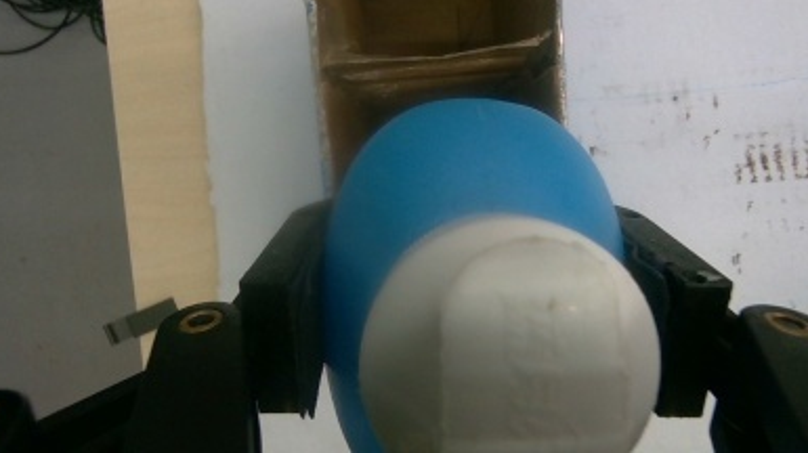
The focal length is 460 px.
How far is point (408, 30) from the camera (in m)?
0.351
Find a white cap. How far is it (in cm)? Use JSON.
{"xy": [508, 363], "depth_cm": 5.3}
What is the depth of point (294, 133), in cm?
36.7
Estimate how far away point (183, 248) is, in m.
0.386
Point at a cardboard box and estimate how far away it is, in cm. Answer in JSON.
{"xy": [435, 19], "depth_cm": 35.1}
